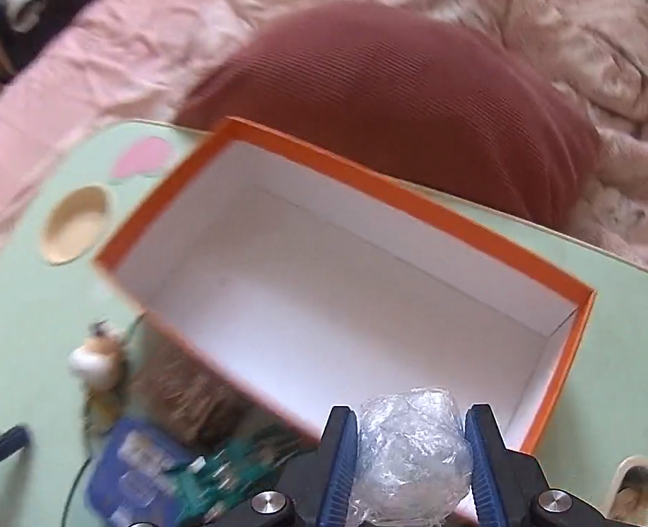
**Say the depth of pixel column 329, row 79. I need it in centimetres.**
32.5 centimetres

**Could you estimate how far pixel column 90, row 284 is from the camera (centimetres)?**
32.4 centimetres

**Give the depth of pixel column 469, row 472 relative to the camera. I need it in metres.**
0.096 metres

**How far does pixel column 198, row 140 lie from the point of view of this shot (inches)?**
15.2 inches

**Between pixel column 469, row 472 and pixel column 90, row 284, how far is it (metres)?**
0.327 metres

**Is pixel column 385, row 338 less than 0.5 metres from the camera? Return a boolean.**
true

